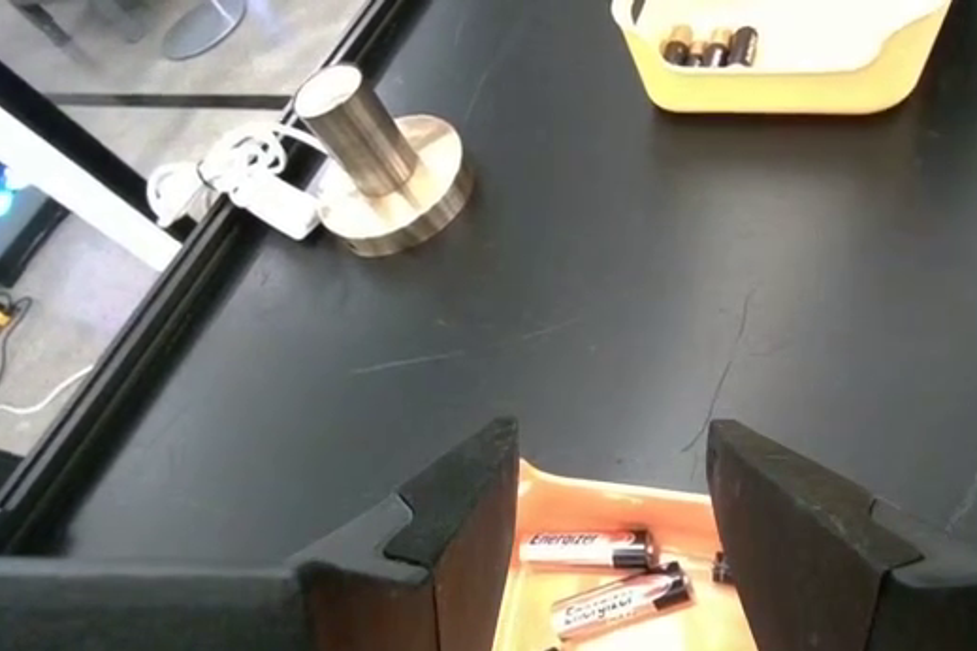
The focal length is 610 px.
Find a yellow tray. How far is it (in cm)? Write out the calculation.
Position in the image: (864, 81)
Edge pixels: (633, 57), (927, 57)
Apparent size = 927 - 633 = 294 px
Real size ≈ 15.7 cm
Depth = focal length × real size / apparent size = 610 × 15.7 / 294 = 32.6 cm
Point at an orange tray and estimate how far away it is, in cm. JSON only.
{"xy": [693, 640], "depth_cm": 22.7}
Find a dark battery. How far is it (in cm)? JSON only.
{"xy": [744, 46], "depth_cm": 38.0}
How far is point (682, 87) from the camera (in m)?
0.370
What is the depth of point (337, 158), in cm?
38.7
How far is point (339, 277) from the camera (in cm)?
40.3
